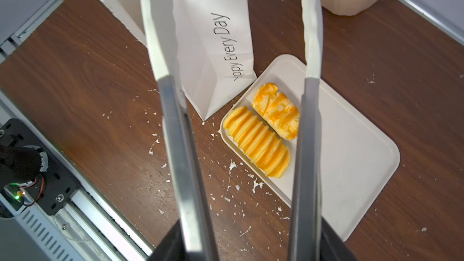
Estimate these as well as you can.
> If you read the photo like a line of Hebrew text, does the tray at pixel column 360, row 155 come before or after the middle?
Before.
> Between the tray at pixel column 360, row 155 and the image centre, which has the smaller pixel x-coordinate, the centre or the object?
The centre.
